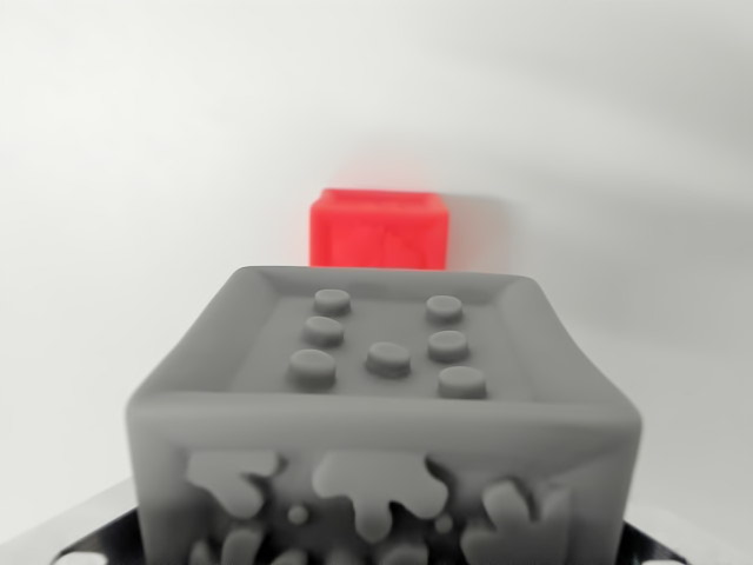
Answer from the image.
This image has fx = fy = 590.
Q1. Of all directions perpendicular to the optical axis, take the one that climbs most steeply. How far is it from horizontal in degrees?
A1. 16

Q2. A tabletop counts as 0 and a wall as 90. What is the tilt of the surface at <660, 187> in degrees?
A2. 0

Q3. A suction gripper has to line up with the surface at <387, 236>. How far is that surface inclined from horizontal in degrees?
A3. 2

